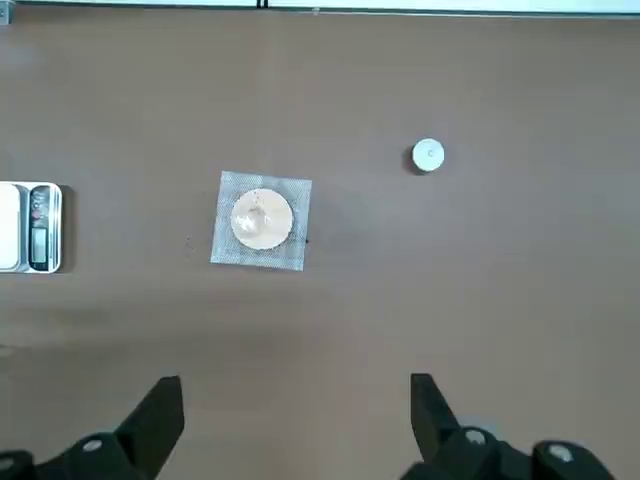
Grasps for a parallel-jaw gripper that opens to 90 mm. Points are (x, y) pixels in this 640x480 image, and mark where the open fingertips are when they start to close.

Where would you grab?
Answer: [[411, 140], [436, 174]]

